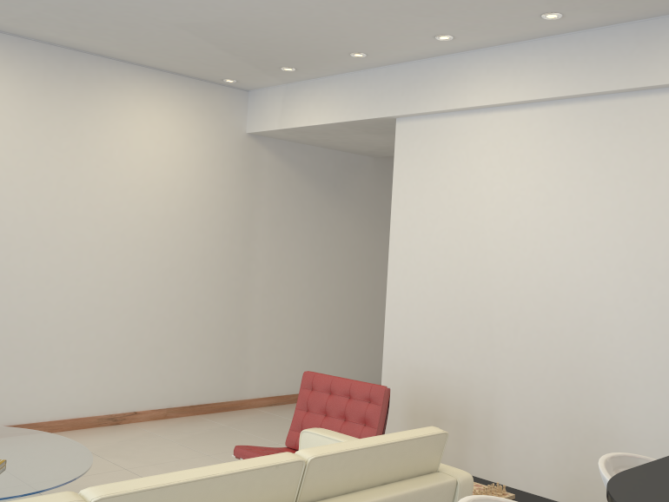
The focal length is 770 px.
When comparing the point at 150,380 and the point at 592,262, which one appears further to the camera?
the point at 150,380

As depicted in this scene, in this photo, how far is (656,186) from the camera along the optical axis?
4761 millimetres

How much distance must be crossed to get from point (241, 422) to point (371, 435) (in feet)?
9.03

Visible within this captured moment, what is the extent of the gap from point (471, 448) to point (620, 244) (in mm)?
1861

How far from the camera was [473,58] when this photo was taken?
224 inches

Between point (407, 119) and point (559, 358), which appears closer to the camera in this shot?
point (559, 358)

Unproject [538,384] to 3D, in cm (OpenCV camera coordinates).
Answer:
(139, 91, 530)

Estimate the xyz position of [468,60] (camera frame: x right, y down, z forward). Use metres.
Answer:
(1.01, -1.44, 5.72)

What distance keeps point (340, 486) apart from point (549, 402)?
2829 mm

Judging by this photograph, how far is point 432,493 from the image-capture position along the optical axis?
3.03 metres

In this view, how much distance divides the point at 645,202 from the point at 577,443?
63.8 inches

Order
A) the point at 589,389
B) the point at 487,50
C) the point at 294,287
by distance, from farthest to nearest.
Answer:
the point at 294,287, the point at 487,50, the point at 589,389

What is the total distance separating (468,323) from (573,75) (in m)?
1.92

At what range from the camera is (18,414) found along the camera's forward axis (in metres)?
6.23

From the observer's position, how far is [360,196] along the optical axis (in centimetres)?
884

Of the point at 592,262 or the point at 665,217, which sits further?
the point at 592,262

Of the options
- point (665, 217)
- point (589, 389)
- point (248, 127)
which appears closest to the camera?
point (665, 217)

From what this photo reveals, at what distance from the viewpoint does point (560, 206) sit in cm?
523

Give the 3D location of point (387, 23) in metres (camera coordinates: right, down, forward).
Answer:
(0.36, -1.55, 5.16)

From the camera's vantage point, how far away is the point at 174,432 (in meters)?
6.69

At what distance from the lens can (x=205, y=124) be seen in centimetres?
733

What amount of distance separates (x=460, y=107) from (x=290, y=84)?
6.74 ft

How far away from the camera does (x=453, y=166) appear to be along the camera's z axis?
5.90m
